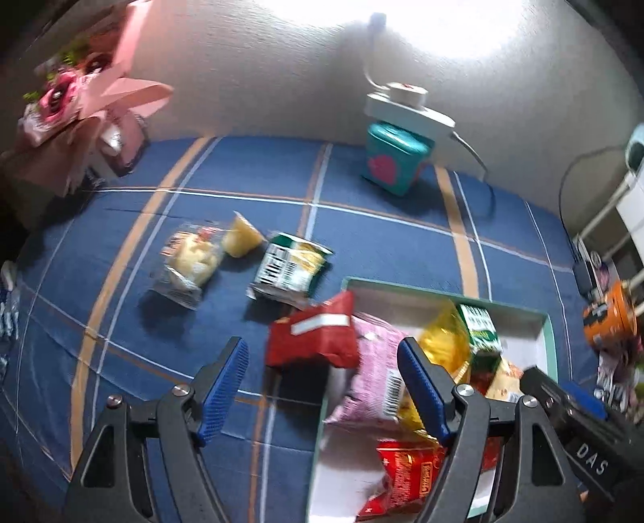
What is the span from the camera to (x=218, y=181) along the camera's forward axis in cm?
31.5

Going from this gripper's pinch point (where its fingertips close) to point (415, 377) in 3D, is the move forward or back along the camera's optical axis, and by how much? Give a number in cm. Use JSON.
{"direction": "back", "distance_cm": 4.3}

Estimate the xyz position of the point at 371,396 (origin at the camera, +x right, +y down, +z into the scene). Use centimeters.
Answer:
(3.7, 8.8, 16.3)

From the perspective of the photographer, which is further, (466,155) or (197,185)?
(466,155)

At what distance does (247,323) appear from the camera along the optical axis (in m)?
0.225

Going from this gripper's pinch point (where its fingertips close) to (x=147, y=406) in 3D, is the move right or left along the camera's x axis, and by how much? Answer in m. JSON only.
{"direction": "left", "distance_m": 0.056}

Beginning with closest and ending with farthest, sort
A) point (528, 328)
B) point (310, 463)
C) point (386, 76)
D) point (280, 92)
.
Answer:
point (310, 463) → point (528, 328) → point (386, 76) → point (280, 92)

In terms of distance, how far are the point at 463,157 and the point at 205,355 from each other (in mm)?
493

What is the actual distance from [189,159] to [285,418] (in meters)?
0.399

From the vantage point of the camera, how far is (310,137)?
14.85 inches

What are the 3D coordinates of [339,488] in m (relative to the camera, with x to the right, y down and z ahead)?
(0.016, 0.184, 0.156)

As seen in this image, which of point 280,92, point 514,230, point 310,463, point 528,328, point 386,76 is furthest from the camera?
point 514,230

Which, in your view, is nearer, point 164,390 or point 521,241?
point 164,390

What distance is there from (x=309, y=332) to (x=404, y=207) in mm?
228

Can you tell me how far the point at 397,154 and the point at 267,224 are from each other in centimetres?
18.3

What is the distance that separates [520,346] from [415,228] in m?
0.212

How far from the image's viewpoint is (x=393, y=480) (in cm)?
13.2

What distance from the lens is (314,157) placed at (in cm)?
35.3

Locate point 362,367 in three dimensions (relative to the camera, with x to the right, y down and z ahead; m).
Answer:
(0.031, 0.070, 0.178)

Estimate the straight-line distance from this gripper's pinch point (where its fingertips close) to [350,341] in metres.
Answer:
0.053

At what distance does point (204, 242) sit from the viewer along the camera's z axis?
214mm

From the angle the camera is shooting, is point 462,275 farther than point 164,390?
Yes

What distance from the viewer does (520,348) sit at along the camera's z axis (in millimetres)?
229

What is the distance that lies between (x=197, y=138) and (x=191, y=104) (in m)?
0.073

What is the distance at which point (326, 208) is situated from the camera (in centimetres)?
30.1

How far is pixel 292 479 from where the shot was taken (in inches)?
6.23

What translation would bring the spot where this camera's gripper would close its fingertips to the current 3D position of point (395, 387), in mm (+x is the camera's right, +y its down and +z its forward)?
(57, 51, 40)
